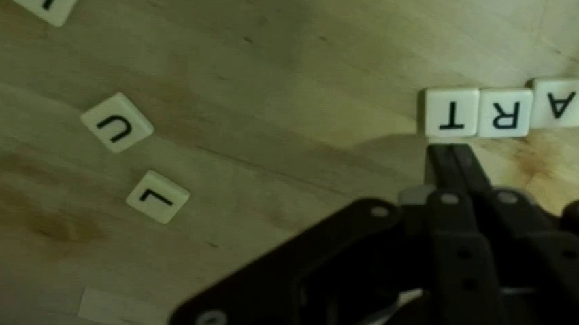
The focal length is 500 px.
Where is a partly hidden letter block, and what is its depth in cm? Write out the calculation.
Pixel: (115, 120)
Edge pixels: (99, 104), (135, 143)
Apparent size = sqrt((135 - 99)^2 + (143 - 104)^2) = 53 px
Real size ≈ 1.8 cm
Depth = focal length * real size / apparent size = 500 * 1.8 / 53 = 17.0 cm
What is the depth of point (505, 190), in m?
0.131
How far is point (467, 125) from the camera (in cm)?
18.1
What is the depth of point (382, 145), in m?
0.189
